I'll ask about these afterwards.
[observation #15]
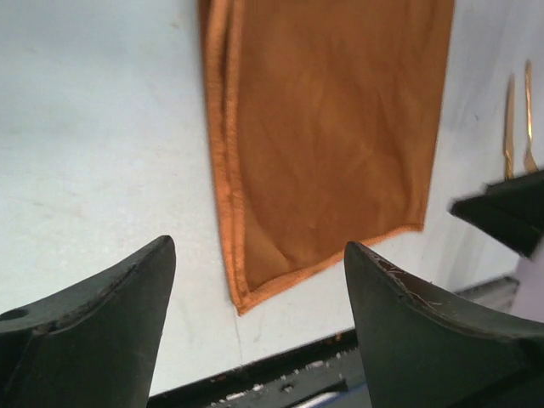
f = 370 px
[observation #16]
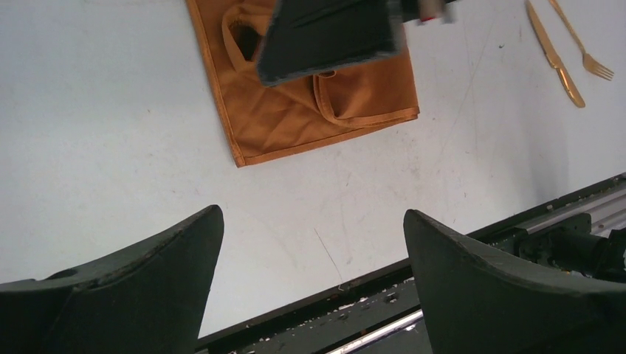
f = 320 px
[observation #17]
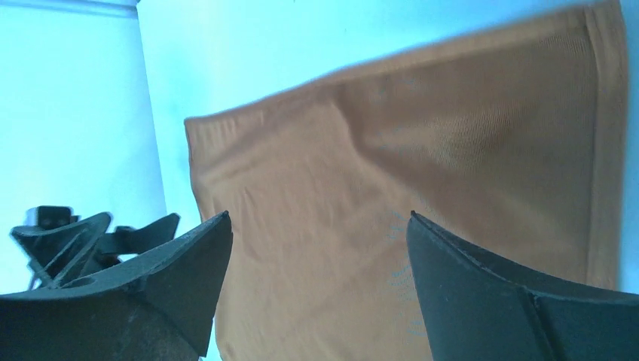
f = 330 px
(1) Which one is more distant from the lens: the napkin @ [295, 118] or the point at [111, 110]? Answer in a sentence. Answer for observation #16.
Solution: Of the napkin @ [295, 118] and the point at [111, 110], the camera is farther from the napkin @ [295, 118].
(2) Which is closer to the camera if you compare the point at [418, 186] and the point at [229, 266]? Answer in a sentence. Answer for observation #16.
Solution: Between the point at [418, 186] and the point at [229, 266], the one closer to the camera is the point at [229, 266].
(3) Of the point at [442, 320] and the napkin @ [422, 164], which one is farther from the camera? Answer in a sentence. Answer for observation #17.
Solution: When the napkin @ [422, 164] and the point at [442, 320] are compared by camera distance, the farther is the napkin @ [422, 164].
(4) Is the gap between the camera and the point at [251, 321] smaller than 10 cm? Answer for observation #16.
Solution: No
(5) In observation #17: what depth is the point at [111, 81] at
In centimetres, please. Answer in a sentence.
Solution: Along the camera's viewing axis, the point at [111, 81] is 64.4 cm out.
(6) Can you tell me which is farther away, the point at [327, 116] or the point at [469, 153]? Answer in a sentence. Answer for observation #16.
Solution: Of the two, the point at [327, 116] and the point at [469, 153], the farther is the point at [469, 153].
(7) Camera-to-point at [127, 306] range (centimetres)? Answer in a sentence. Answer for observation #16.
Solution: In camera coordinates, the point at [127, 306] has a depth of 7.6 cm.
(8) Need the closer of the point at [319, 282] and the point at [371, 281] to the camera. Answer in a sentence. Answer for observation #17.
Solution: Between the point at [319, 282] and the point at [371, 281], the one that comes first in depth is the point at [371, 281].
